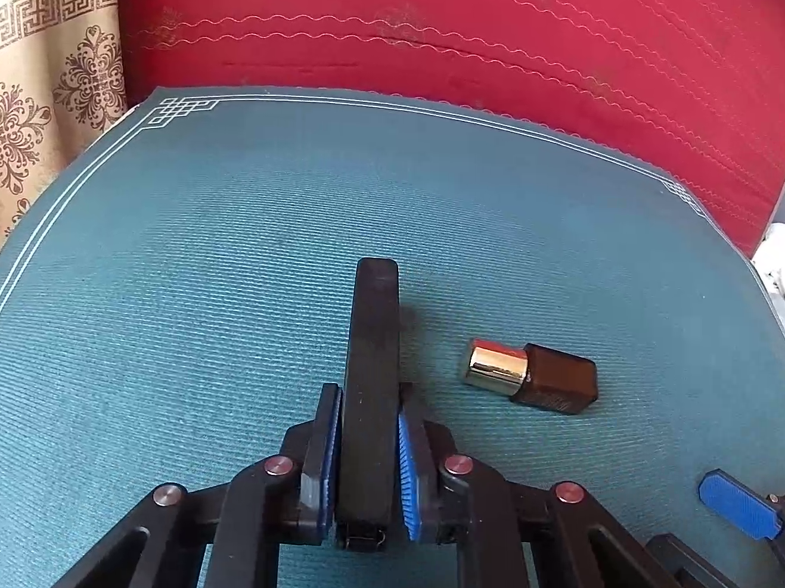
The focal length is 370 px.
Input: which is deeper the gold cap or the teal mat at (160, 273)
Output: teal mat
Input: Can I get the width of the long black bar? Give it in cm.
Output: 1.6
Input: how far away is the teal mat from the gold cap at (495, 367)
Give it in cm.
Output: 15.6
